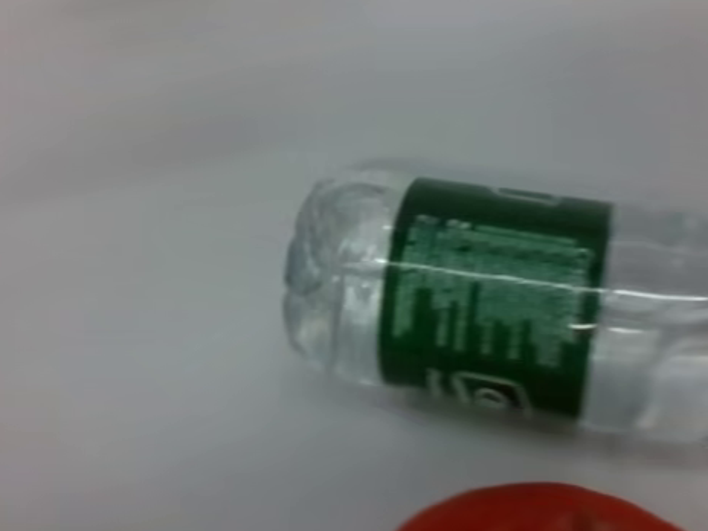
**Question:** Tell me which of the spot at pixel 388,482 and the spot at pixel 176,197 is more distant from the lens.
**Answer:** The spot at pixel 176,197.

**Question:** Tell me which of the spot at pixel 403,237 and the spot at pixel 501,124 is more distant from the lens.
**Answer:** The spot at pixel 501,124.

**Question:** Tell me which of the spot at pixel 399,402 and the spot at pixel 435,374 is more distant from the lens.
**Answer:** The spot at pixel 399,402.

